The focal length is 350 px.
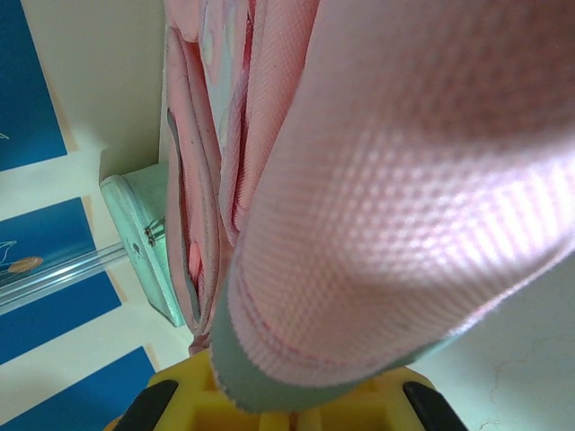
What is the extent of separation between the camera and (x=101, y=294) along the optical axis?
2.719 feet

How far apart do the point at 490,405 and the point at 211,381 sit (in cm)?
23.8

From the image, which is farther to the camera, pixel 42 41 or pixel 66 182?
pixel 66 182

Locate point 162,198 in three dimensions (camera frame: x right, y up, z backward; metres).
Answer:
(-0.177, 0.022, -0.507)

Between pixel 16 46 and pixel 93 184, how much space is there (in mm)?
294

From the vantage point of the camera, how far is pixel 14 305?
75.8 centimetres

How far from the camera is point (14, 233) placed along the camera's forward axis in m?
0.623

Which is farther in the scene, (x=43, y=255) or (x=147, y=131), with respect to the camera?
(x=43, y=255)

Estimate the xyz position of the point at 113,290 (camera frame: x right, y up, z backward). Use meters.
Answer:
(-0.411, -0.184, -0.842)

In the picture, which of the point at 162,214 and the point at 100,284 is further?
the point at 100,284

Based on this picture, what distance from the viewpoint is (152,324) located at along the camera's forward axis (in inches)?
32.80

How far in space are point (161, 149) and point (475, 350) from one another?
1.735 ft

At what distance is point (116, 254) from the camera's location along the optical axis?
0.866 m

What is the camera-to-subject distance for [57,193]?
0.596 metres

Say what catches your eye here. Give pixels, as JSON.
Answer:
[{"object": "backpack", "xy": [395, 206]}]

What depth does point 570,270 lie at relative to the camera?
0.160 meters

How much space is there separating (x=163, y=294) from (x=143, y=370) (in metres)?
0.377

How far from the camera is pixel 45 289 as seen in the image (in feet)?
2.588
